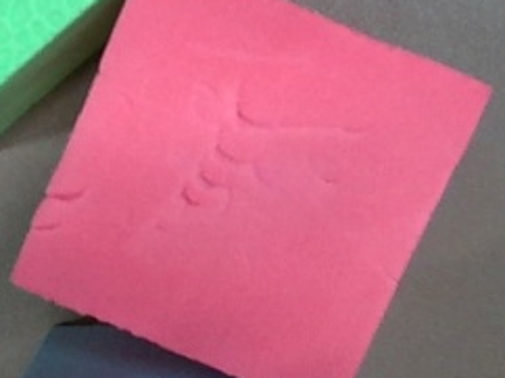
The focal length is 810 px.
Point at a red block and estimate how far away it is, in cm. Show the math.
Location: (247, 184)
Opposite edges: (175, 352), (321, 17)
Apparent span = √((321 − 175)² + (352 − 17)²) = 365 px
Physical span ≈ 6.0 cm
Distance = focal length × physical span ÷ apparent span = 810 × 6.0 ÷ 365 = 13.3 cm
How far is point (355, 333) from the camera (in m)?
0.134
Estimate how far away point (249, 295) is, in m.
0.134
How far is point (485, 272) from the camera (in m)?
0.191
